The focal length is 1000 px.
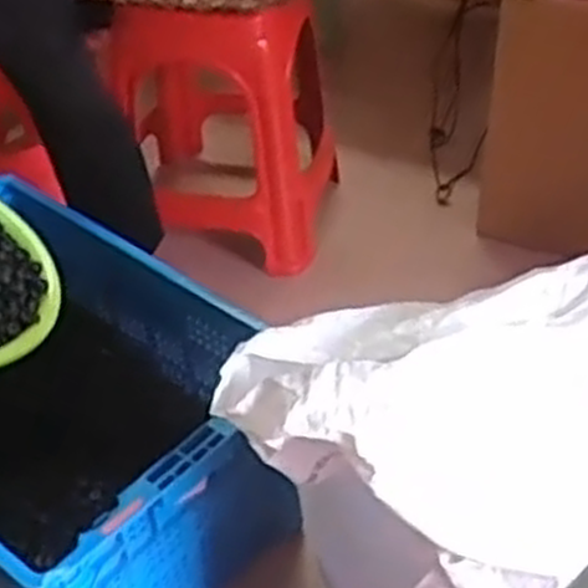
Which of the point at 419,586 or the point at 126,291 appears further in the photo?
the point at 126,291

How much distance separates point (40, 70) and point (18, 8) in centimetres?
7.8

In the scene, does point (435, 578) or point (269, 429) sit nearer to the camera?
point (269, 429)

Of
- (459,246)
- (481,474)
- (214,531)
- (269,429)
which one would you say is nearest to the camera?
(269,429)

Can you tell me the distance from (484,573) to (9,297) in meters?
0.597

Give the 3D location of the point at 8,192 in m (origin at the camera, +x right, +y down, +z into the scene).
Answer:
(-0.367, -0.129, 1.305)

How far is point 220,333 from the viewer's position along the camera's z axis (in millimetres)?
1159

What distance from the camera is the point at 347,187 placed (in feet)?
5.884

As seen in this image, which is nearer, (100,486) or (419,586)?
(419,586)

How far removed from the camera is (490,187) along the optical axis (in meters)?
1.882

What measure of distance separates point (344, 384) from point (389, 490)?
111 millimetres

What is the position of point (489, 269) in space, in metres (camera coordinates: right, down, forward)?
(0.344, -0.042, 1.753)

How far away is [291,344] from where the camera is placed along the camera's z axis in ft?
2.424

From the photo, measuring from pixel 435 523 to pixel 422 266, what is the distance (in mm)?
1007

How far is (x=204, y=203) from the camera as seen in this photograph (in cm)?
165.0

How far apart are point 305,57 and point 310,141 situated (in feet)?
0.541

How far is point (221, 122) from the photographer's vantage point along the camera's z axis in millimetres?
1908

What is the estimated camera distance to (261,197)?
156.6cm

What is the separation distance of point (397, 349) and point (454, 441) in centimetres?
8.8

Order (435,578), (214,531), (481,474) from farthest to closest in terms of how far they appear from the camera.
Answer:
1. (214,531)
2. (435,578)
3. (481,474)

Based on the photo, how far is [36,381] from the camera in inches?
46.13

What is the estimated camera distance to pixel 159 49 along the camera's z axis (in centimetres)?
154.8

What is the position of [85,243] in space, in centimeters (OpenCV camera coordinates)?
(-25.9, -6.2, 125.3)
